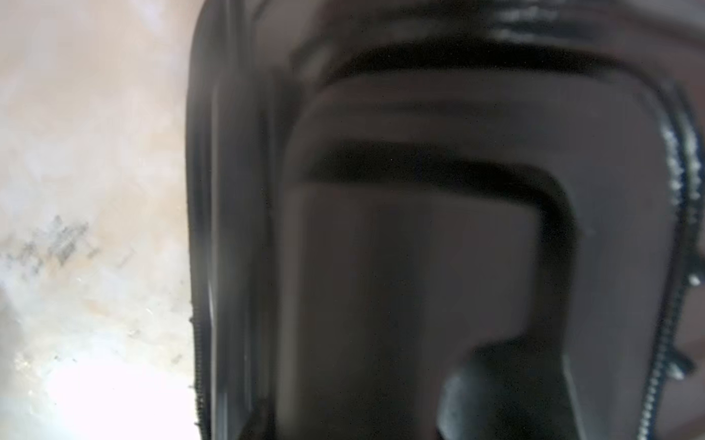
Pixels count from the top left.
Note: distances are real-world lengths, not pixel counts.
The segment joining the spot at pixel column 111, row 382 and the spot at pixel column 125, row 277 has a length of 6.4 cm.
Taking depth into account, the spot at pixel column 104, row 413 and the spot at pixel column 108, row 28 are 21.7 cm apart.
The spot at pixel column 86, row 393 lies at a distance from the spot at pixel column 72, row 163 of about 13.1 cm.
As far as I can tell, the spot at pixel column 86, row 393 is 20.0 cm from the camera.
In this image, the depth of the spot at pixel column 104, row 413 is roughly 20.6 cm.
